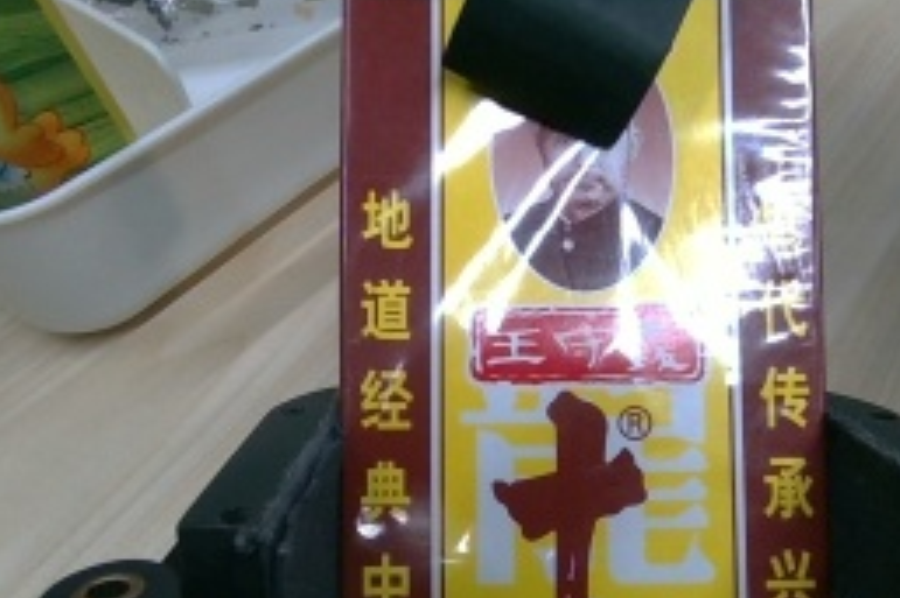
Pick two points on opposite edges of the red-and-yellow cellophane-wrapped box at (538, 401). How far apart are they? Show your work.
Actual size ≈ 5.3 cm
Edge pixels: (343, 405), (819, 397)
Size in the image = √((819 - 343)² + (405 - 397)²) = 476 px
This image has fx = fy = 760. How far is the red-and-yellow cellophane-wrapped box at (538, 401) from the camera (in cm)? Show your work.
Depth = focal length · actual size / size in the image = 760 · 5.3 / 476 = 8.5 cm
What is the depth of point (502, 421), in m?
0.08
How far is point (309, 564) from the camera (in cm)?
7.1
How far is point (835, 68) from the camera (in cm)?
27.4
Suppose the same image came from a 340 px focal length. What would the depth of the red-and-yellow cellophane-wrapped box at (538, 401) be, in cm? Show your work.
Depth = focal length · actual size / size in the image = 340 · 5.3 / 476 = 3.8 cm
